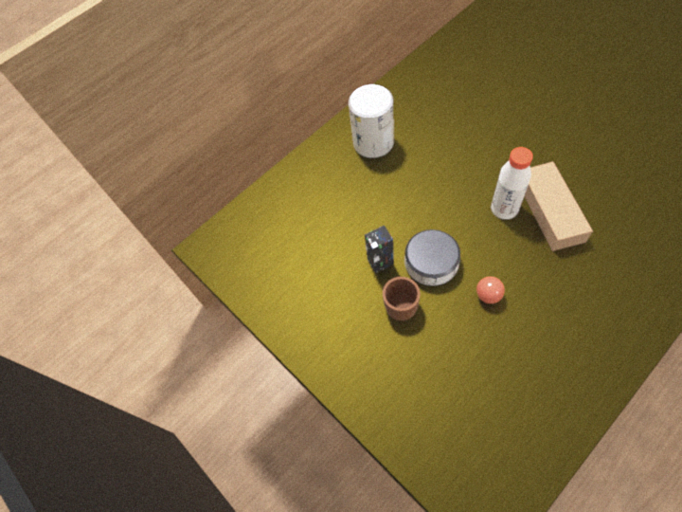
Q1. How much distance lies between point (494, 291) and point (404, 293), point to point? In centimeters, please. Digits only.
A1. 13.5

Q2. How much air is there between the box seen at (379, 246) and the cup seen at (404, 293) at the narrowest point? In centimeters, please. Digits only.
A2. 4.1

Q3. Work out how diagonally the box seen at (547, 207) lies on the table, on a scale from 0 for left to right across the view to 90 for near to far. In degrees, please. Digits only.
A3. 77

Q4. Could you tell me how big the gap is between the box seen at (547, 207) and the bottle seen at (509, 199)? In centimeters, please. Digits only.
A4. 1.6

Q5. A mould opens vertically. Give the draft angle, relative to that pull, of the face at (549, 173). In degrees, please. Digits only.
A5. 90

